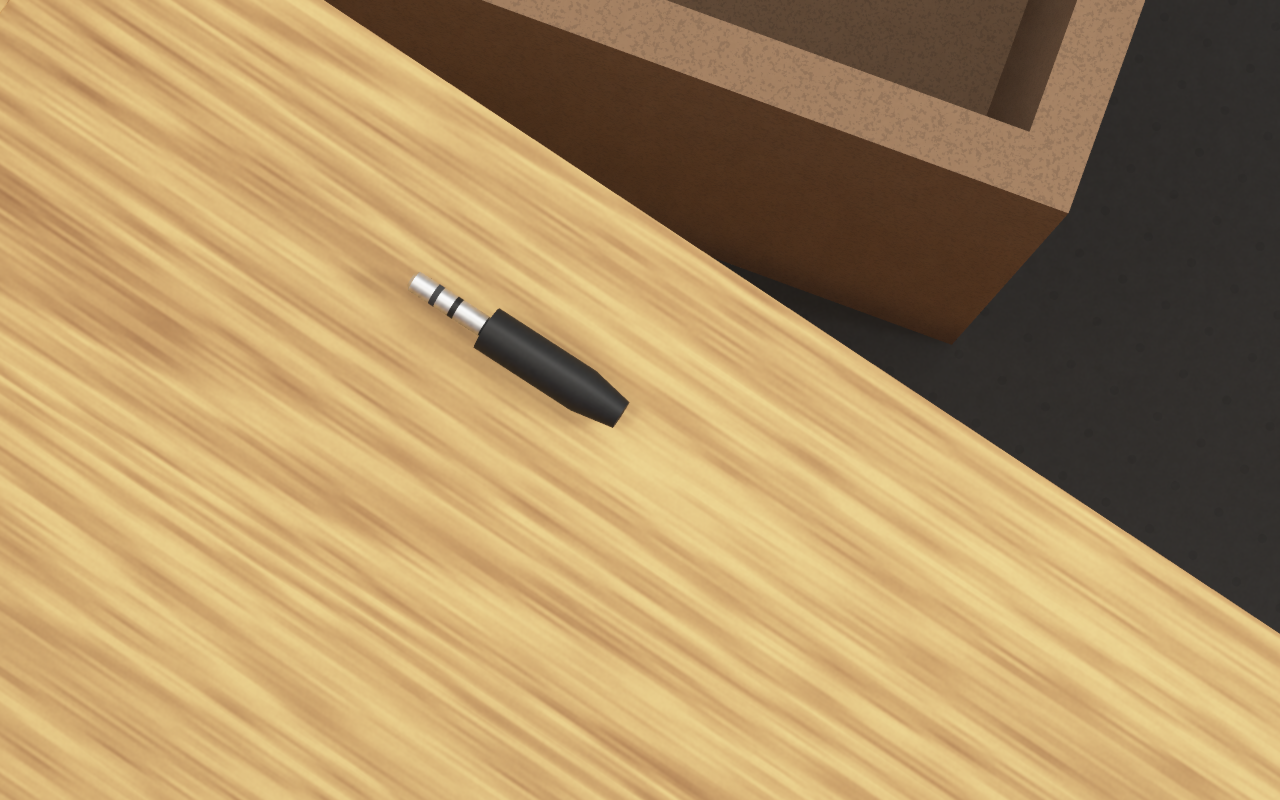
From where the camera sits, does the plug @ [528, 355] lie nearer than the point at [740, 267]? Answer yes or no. Yes
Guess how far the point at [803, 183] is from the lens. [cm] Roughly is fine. 63 centimetres
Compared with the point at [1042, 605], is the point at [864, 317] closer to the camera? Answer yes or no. No
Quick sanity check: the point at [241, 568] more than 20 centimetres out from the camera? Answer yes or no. Yes
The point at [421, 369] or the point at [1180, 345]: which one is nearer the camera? The point at [421, 369]
